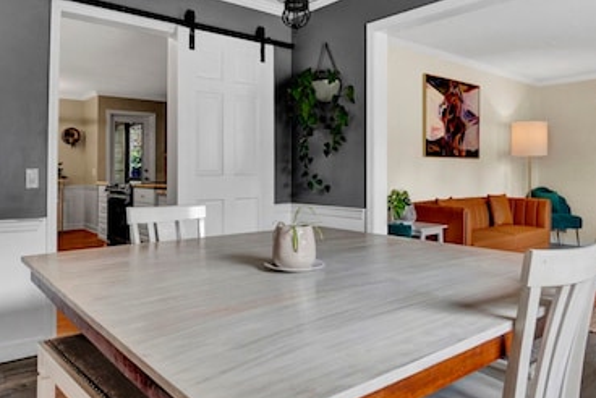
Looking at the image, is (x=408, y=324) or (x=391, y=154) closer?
(x=408, y=324)

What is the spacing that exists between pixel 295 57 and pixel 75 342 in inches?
117

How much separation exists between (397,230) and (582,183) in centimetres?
443

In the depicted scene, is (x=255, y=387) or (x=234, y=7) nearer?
(x=255, y=387)

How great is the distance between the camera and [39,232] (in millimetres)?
2814

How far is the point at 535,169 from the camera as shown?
749 centimetres

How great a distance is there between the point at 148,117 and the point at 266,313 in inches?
316

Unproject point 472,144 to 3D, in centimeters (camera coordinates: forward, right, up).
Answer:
(615, 223, 72)

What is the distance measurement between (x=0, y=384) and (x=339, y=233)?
1.91m

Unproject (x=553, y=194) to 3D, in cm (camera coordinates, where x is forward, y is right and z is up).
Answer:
(675, 355, 8)

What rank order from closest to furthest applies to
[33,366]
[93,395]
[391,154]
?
[93,395], [33,366], [391,154]

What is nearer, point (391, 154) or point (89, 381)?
point (89, 381)

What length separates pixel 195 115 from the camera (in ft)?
11.4

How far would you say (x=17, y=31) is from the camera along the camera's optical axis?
8.72 ft

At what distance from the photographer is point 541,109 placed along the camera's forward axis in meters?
7.40

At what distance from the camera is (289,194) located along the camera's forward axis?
403 centimetres

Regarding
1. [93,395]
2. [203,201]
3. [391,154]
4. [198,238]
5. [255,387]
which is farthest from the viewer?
[391,154]

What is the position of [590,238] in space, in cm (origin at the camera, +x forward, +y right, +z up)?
(724, 432, -56)

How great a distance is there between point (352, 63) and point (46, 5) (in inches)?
82.2

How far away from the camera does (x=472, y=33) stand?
476 cm

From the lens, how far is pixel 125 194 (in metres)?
6.34

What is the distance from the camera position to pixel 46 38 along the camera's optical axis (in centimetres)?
277

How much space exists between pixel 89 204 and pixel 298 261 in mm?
7319
